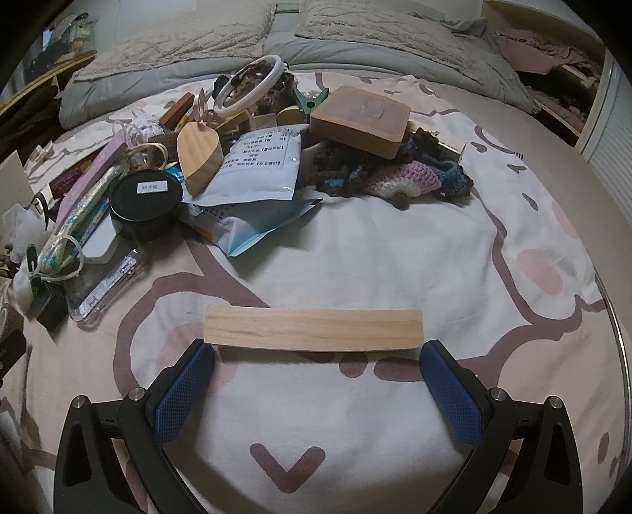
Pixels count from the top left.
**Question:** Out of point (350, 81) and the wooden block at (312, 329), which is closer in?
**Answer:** The wooden block at (312, 329).

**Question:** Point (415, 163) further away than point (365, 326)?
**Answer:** Yes.

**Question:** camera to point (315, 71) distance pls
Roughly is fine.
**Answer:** 512 mm.

